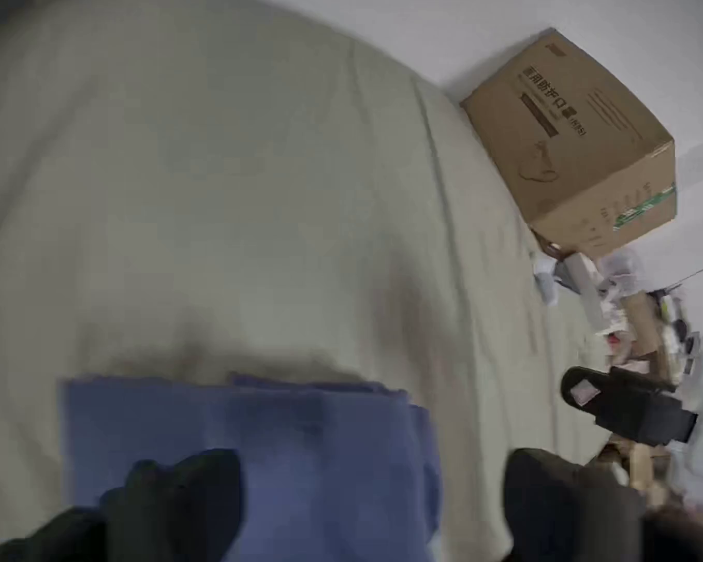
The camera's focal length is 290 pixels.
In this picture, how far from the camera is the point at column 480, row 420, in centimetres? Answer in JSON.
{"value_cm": 26.8}

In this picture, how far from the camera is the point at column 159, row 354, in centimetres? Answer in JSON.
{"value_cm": 15.4}

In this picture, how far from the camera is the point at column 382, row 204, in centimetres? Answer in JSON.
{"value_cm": 34.1}

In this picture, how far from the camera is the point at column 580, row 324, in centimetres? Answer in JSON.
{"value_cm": 64.5}

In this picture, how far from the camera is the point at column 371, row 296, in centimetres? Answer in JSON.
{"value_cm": 26.7}

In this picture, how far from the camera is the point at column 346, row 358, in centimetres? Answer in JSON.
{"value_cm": 22.3}

